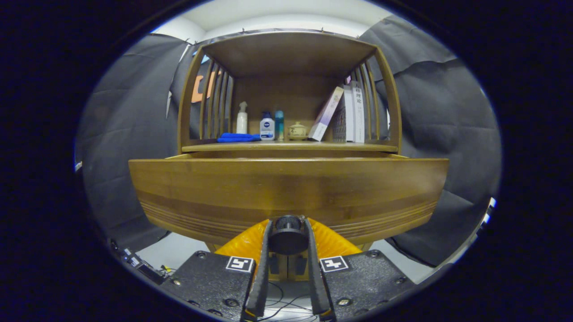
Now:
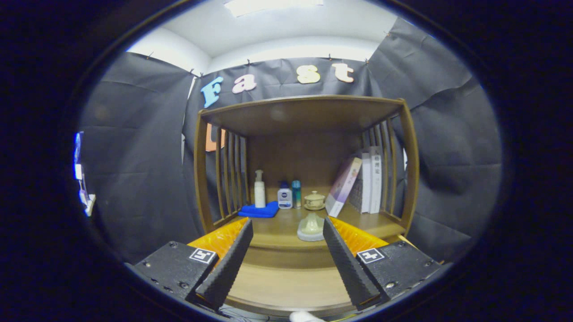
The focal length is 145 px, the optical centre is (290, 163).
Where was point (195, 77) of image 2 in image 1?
[189, 44]
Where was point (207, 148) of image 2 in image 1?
[193, 100]
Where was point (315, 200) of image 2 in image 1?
[298, 127]
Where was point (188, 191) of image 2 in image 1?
[170, 146]
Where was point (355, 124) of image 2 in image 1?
[337, 66]
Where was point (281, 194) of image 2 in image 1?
[264, 124]
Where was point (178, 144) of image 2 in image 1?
[164, 101]
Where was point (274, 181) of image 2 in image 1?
[257, 113]
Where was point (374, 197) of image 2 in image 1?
[358, 125]
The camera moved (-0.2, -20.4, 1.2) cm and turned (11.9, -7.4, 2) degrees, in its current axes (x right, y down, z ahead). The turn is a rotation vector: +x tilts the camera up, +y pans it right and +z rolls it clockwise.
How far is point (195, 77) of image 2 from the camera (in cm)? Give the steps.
In image 1: (189, 44)
Lens distortion: too large to triangulate
Depth ≈ 103.9 cm
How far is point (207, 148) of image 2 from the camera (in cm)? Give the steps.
In image 1: (193, 100)
Lens distortion: too large to triangulate
Depth ≈ 97.5 cm
